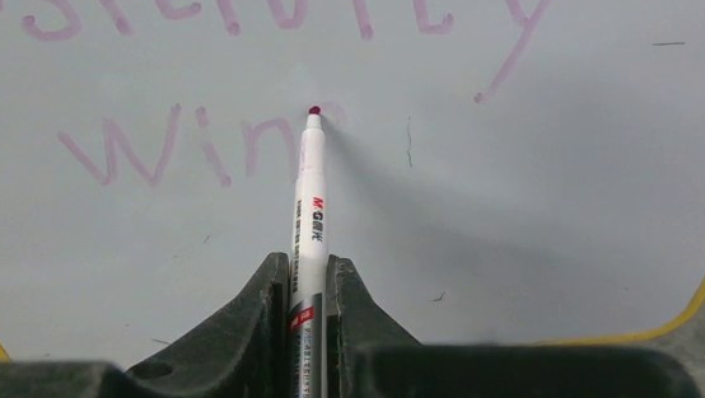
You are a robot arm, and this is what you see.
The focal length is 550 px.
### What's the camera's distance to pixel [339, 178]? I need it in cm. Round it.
21

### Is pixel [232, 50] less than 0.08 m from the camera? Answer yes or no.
no

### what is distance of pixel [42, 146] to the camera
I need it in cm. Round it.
19

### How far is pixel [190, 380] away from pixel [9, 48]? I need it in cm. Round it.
14

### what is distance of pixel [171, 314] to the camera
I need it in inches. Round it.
10

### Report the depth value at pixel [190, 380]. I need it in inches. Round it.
3

